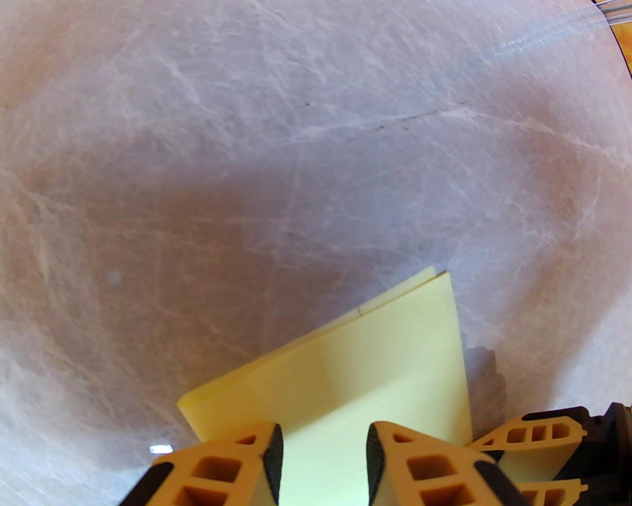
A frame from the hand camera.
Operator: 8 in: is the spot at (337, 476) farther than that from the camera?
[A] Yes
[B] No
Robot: B
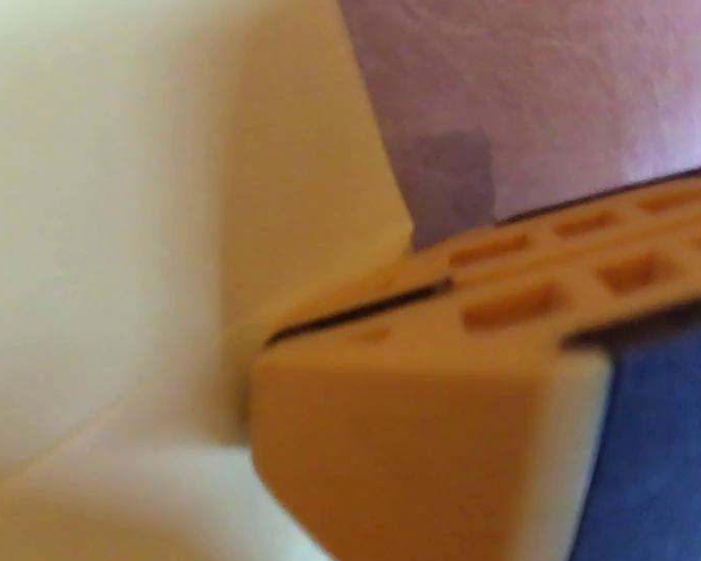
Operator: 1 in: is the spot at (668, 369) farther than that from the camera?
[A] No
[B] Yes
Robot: B
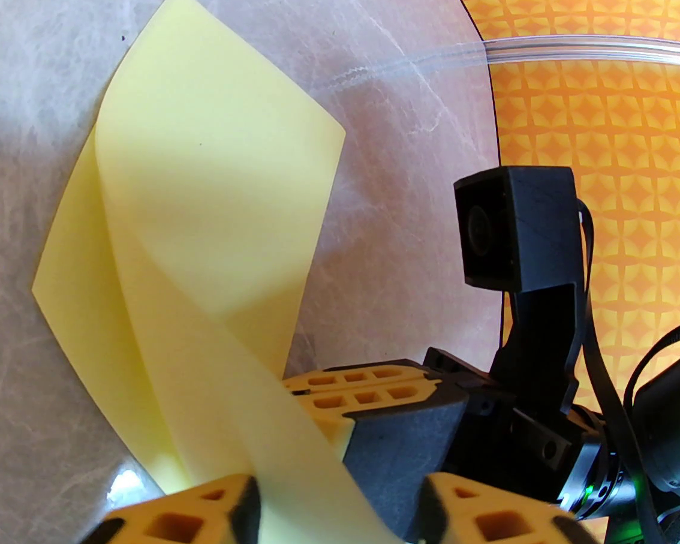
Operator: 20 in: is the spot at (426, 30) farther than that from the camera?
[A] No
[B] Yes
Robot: A
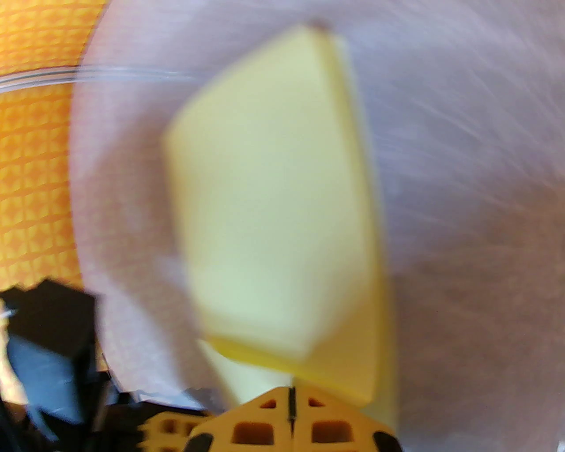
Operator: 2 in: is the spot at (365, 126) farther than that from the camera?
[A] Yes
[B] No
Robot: A
